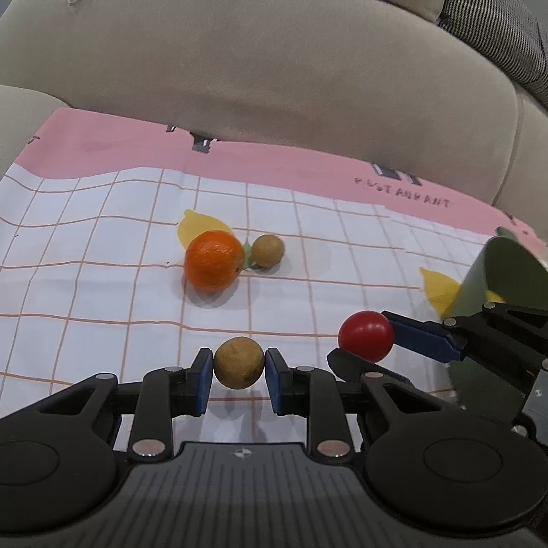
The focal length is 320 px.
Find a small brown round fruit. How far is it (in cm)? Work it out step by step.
Location: (239, 362)
Edges: (239, 337), (239, 389)
Size in pixels = 389 - 337 = 52 px
True size ≈ 2.5 cm
Distance from the camera = focal length * true size / size in pixels = 320 * 2.5 / 52 = 15.4 cm
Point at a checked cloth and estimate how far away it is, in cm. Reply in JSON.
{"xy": [71, 295], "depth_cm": 21.2}
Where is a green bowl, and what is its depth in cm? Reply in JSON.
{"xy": [510, 278], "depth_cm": 24.4}
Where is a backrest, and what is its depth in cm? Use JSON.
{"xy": [240, 84], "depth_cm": 35.7}
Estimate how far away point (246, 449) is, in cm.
6.1
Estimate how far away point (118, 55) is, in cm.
32.3
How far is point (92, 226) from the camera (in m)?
0.248
